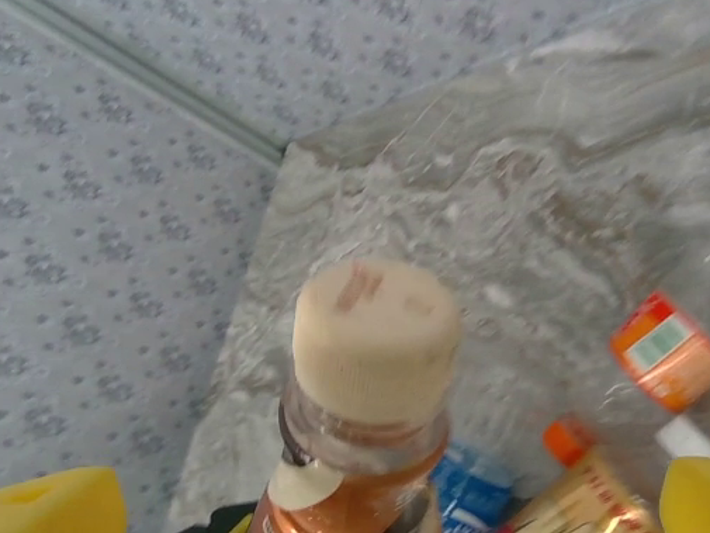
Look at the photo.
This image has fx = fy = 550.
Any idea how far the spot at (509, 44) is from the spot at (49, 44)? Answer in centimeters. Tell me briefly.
56.2 cm or so.
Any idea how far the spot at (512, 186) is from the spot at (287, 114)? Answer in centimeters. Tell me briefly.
43.1 cm or so.
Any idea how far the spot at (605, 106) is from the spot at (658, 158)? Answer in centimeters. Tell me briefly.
7.6 cm or so.
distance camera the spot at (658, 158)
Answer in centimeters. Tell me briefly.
Around 38.4 cm.
